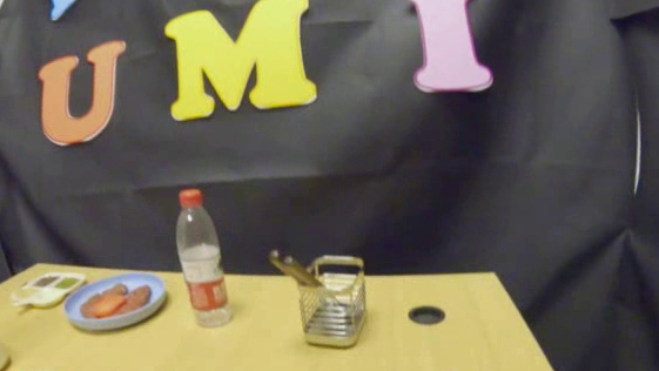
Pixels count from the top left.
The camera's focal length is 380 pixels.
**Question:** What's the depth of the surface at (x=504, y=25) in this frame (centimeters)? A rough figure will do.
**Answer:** 71 cm

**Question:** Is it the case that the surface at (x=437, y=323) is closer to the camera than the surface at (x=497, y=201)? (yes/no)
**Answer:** Yes

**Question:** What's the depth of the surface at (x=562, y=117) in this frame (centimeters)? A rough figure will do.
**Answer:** 71 cm

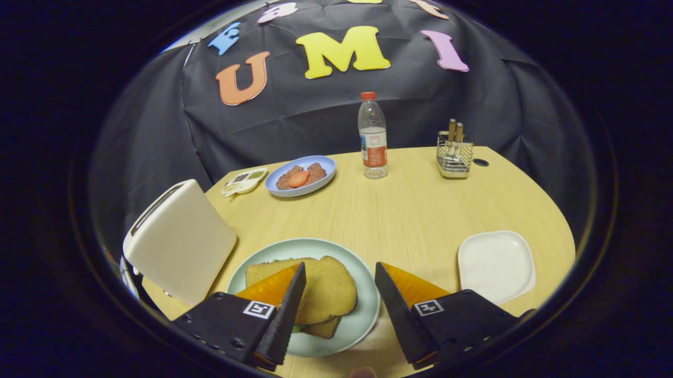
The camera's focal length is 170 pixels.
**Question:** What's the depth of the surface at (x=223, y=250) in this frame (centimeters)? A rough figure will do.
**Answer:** 23 cm

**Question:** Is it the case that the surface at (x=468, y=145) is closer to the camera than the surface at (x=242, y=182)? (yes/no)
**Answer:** Yes

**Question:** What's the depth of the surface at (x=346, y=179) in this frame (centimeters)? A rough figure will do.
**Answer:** 45 cm

